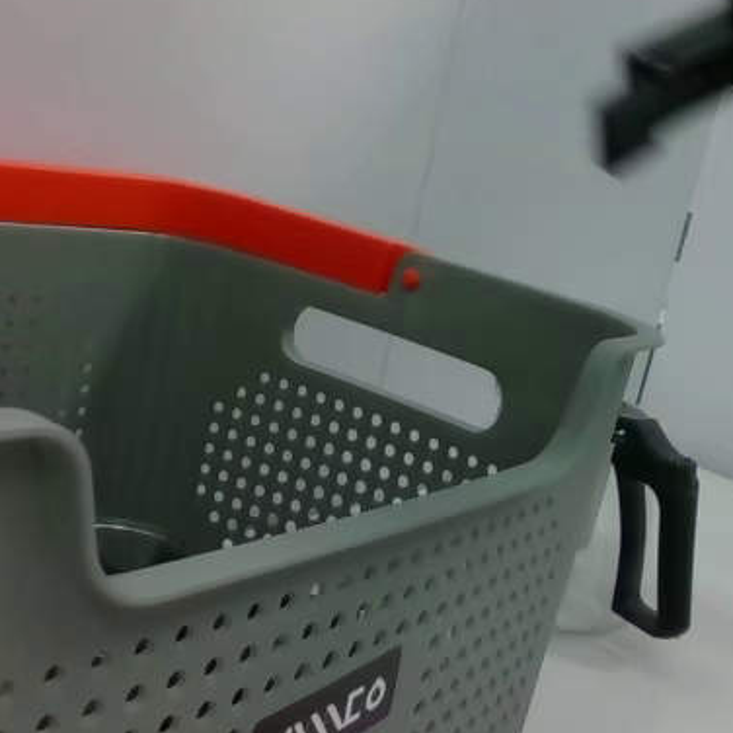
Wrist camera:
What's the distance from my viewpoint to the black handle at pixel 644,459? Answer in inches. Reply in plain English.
That's 23.5 inches.
